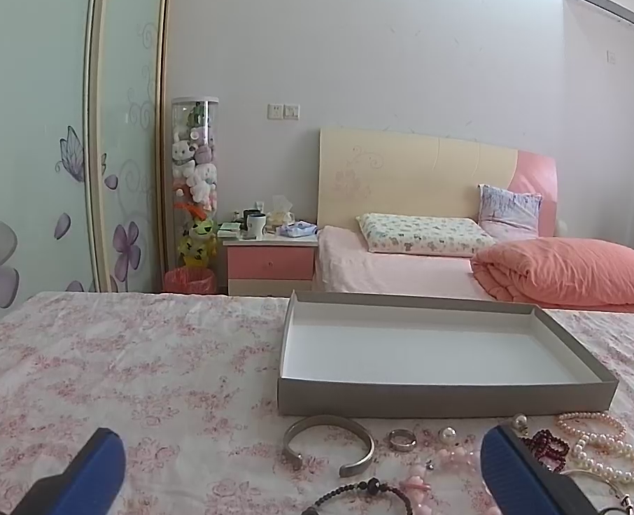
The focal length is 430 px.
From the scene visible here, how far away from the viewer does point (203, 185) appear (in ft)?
7.177

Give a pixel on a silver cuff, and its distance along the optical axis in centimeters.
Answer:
[327, 441], 30.6 centimeters

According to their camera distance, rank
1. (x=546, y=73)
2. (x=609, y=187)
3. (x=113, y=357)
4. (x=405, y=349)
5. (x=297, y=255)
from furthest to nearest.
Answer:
1. (x=609, y=187)
2. (x=546, y=73)
3. (x=297, y=255)
4. (x=405, y=349)
5. (x=113, y=357)

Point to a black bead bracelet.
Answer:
(355, 513)

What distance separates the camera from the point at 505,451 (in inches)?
3.63

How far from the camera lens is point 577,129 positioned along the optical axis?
2408mm

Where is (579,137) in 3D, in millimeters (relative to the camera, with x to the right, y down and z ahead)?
(1751, -859, 2425)

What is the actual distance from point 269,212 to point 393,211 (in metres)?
0.698

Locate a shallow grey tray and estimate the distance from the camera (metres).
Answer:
(446, 399), 0.327 metres

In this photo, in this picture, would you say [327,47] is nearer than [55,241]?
No

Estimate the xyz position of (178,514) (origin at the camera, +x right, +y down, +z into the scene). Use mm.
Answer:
(-86, 156, 220)

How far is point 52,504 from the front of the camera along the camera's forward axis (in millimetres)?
64

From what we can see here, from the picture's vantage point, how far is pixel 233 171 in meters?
2.370

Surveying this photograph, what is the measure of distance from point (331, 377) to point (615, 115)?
3.123 metres

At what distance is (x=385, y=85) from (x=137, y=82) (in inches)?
52.52

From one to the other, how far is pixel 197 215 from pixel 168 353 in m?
1.898

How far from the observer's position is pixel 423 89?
7.610ft

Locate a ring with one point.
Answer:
[403, 439]

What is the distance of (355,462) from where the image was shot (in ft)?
0.924

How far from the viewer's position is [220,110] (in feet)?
7.481

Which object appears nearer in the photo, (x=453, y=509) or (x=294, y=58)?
(x=453, y=509)
